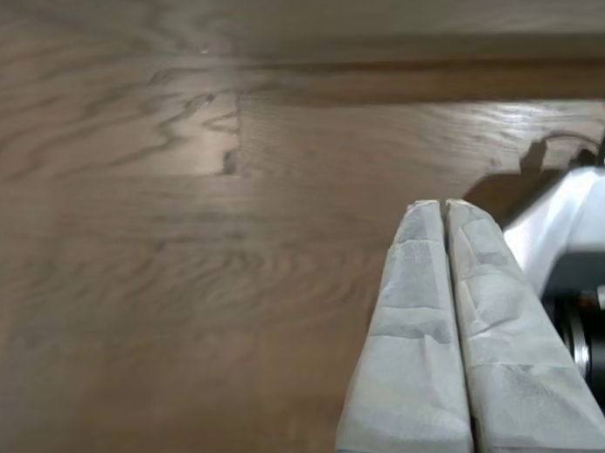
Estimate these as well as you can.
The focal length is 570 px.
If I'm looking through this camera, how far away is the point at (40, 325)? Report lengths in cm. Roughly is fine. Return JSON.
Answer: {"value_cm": 102}
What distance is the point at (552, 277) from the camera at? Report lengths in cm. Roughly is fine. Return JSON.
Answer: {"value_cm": 63}
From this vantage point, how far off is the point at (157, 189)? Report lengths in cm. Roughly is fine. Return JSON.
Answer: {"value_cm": 95}
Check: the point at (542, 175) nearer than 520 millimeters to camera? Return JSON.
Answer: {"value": false}
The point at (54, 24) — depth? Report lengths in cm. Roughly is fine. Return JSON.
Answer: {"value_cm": 93}
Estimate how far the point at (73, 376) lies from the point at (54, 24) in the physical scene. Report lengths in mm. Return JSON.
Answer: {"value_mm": 569}
